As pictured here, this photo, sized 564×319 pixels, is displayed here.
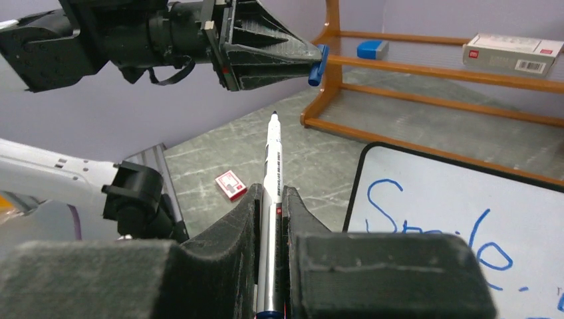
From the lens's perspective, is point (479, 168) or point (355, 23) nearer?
point (479, 168)

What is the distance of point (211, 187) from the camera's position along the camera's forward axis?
1.919ft

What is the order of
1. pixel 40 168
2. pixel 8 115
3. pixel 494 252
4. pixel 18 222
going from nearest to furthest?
1. pixel 494 252
2. pixel 40 168
3. pixel 8 115
4. pixel 18 222

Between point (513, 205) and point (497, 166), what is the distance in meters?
0.295

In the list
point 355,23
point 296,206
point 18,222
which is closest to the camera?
point 296,206

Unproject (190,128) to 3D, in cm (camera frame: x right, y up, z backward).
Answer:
(-24.7, 7.6, -73.6)

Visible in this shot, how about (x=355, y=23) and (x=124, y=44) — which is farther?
(x=355, y=23)

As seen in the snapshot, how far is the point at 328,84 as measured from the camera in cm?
71.3

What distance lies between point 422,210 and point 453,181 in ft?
0.134

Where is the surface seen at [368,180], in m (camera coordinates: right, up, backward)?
(0.090, -0.025, -0.320)

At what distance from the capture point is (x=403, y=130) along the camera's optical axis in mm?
608

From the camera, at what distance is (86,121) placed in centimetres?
61.5

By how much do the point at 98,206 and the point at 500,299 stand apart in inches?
18.74

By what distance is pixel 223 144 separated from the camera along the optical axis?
0.684 metres

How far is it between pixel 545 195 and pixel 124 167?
484 mm

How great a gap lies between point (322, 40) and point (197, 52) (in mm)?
425

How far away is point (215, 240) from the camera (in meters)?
0.076

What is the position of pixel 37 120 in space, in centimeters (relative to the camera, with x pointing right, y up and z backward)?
(-50.0, 7.5, -57.1)

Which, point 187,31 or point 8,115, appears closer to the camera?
point 187,31

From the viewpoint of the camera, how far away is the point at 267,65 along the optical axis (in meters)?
0.260

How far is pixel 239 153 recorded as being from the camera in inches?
25.49

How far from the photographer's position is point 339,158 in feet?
1.906

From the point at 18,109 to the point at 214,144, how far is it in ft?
1.227
